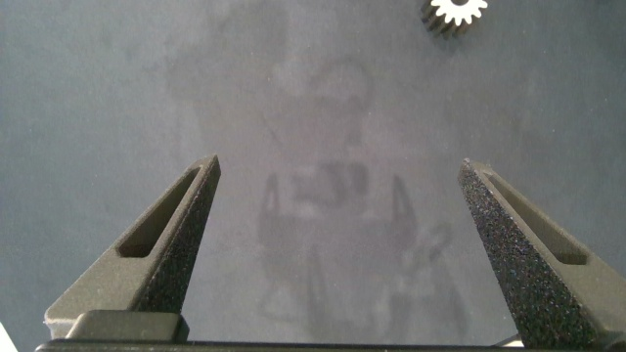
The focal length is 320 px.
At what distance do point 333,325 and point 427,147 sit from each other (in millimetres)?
174

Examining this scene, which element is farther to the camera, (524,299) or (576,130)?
(576,130)

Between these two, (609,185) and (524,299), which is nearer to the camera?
(524,299)

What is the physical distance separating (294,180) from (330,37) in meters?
0.122

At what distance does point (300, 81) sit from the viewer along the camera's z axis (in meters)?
0.264

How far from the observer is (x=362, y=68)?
262 millimetres

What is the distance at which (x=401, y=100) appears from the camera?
0.862 feet

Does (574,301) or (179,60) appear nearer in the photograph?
(574,301)

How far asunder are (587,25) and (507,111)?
9.2 centimetres

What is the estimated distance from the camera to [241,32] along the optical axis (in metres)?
0.263

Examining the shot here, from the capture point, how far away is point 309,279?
0.276 metres

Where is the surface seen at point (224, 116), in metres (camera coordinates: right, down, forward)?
(-0.075, -0.050, 0.268)

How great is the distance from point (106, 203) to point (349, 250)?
8.52 inches

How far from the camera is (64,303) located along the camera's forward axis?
6.5cm

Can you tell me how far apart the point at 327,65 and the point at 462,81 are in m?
0.112

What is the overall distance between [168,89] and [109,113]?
5.7cm

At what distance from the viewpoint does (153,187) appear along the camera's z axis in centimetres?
27.4

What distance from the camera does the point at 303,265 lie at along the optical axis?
0.275m

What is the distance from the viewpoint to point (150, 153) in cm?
27.2

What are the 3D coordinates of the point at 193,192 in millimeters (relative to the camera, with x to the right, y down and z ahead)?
(-38, 5, 101)

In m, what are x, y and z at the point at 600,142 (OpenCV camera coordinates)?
(0.237, -0.028, 0.260)
